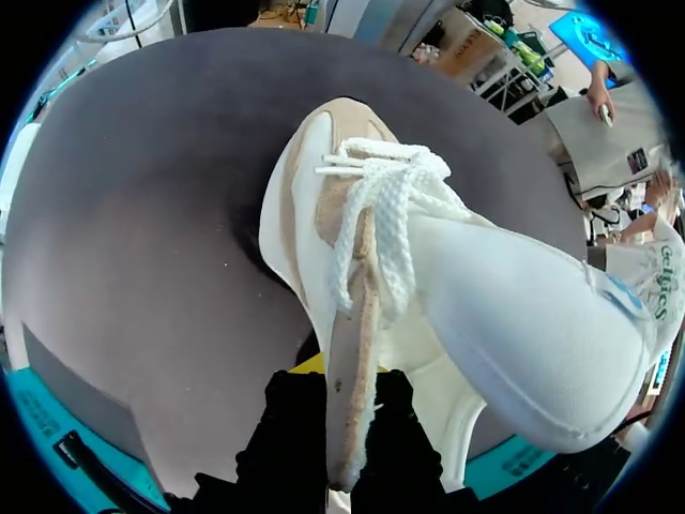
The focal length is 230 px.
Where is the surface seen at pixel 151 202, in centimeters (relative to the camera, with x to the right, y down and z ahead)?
(-17.6, -5.5, 15.1)

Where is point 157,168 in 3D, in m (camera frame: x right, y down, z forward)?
(-0.179, -0.092, 0.154)

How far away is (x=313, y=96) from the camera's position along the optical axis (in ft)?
0.656

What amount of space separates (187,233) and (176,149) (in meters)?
0.094

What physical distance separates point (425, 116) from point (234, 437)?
0.420 m

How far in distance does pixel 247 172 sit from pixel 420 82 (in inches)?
11.28

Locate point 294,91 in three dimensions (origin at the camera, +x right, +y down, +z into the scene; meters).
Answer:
(-0.050, -0.190, 0.196)

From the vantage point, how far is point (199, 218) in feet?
0.534

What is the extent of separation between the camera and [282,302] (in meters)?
0.173

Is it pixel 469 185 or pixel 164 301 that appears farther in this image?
pixel 469 185

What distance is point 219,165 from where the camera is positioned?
17.1 centimetres

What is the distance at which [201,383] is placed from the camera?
14.8 centimetres

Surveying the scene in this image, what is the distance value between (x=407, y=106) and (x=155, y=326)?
0.364 m

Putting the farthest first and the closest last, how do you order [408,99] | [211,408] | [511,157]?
[511,157] → [408,99] → [211,408]

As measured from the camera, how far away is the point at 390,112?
0.725 ft

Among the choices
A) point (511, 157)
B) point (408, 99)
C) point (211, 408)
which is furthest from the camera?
point (511, 157)

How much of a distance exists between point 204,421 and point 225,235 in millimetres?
174

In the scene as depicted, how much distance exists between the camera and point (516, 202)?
26.5 centimetres

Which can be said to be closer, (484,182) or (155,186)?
(155,186)

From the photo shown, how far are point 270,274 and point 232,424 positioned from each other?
5.73 inches

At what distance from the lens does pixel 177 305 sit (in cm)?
15.1

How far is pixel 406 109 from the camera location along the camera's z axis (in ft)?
0.749

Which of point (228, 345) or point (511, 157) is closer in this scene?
point (228, 345)
